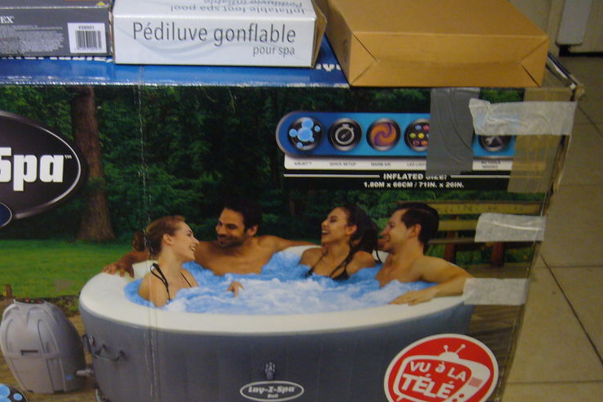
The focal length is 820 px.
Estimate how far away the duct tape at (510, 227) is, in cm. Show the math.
Endpoints: (475, 227), (545, 227)
Real size: about 7.4 cm
Size in the image = 545 - 475 = 70 px
Distance from the camera = focal length * real size / size in the image = 820 * 7.4 / 70 = 86.7 cm
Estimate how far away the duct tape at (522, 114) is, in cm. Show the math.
Endpoints: (471, 116), (574, 119)
Real size: about 10.1 cm
Size in the image = sqrt((574 - 471)^2 + (119 - 116)^2) = 103 px
Distance from the camera = focal length * real size / size in the image = 820 * 10.1 / 103 = 80.4 cm
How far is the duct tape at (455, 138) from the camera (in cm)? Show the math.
Endpoints: (455, 88), (449, 175)
Real size: about 8.7 cm
Size in the image = sqrt((455 - 449)^2 + (175 - 88)^2) = 87 px
Distance from the camera = focal length * real size / size in the image = 820 * 8.7 / 87 = 82.0 cm
